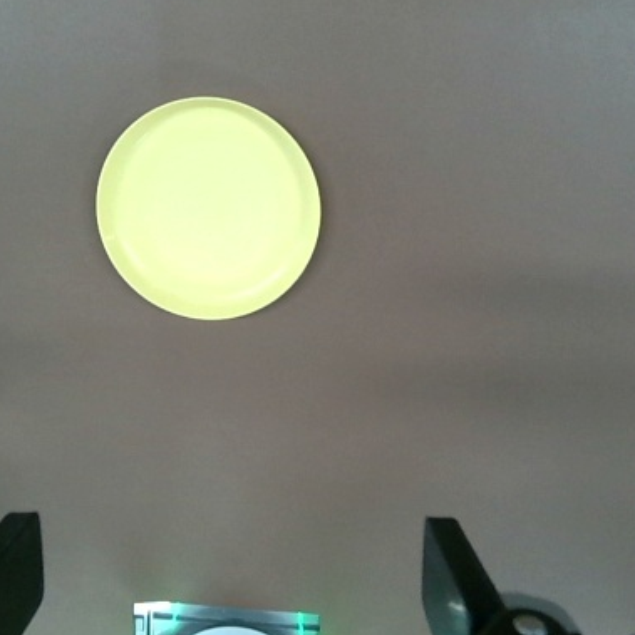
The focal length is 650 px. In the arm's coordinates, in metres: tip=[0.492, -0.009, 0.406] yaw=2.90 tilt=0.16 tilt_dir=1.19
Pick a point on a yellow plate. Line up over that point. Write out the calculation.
Yellow plate: at (208, 190)
Spot straight below the gripper: (275, 239)
Error right in the picture ≈ -0.056 m
Error up in the picture ≈ 0.042 m
Picture right, in the arm's axes = (cos(yaw), sin(yaw)) = (cos(2.90), sin(2.90)) = (-0.971, 0.239)
Picture up, in the arm's axes = (-sin(yaw), cos(yaw)) = (-0.239, -0.971)
Move = error right × picture right + error up × picture up = -0.056 × (-0.971, 0.239) + 0.042 × (-0.239, -0.971) = (0.044, -0.054) m
Target = tip + move = (0.492, -0.009) + (0.044, -0.054) = (0.536, -0.063) m
Distance to move = √(0.044² + (-0.054)²) = 0.070 m
Lined up already (within 0.02 m)? 0.070 ≥ 0.02, so no
